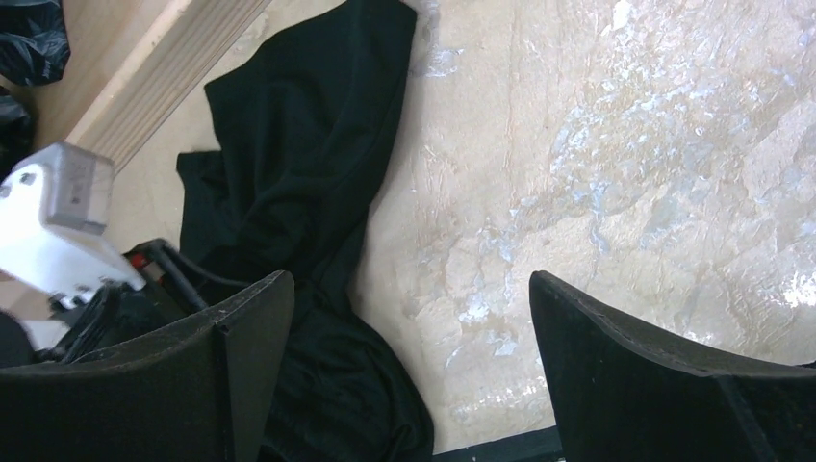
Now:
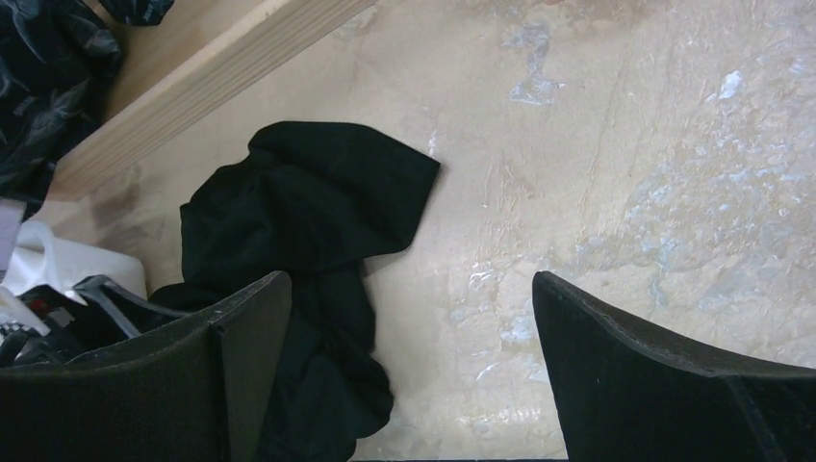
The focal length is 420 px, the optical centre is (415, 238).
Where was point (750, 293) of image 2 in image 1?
[686, 219]
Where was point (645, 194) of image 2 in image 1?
[565, 143]
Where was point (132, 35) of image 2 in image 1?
[38, 98]
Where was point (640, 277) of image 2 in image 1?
[578, 228]
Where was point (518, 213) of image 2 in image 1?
[447, 190]
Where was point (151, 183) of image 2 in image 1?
hidden
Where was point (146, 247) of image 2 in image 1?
hidden
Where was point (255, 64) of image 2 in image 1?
[161, 98]
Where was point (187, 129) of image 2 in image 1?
[115, 179]
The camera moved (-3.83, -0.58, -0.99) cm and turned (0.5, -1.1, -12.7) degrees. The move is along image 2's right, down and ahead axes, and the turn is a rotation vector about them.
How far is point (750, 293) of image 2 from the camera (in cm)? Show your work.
Same point in image 1: (686, 219)
Lens distortion: small
Without the rotation = (686, 219) rotated by (-0.5, 1.1, 12.7) degrees = (695, 284)
Parallax in x = 695 − 750 = -55 px
Pixels from centre = 695 − 415 = 280 px
Depth = (focal length × move right − pixels from centre × move ahead) ÷ parallax = (420 × (-3.83) − 280 × (-0.99)) ÷ (-55) = (-1608.6 − (-277.2)) ÷ (-55) = -1331.4 ÷ (-55) = 24.2 cm
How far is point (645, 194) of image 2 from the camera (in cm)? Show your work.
Same point in image 1: (565, 143)
Lens distortion: small
Without the rotation = (565, 143) rotated by (-0.5, 1.1, 12.7) degrees = (591, 182)
Parallax in x = 591 − 645 = -54 px
Pixels from centre = 591 − 415 = 176 px
Depth = (focal length × move right − pixels from centre × move ahead) ÷ parallax = (420 × (-3.83) − 176 × (-0.99)) ÷ (-54) = (-1608.6 − (-174.24)) ÷ (-54) = -1434.36 ÷ (-54) = 26.6 cm
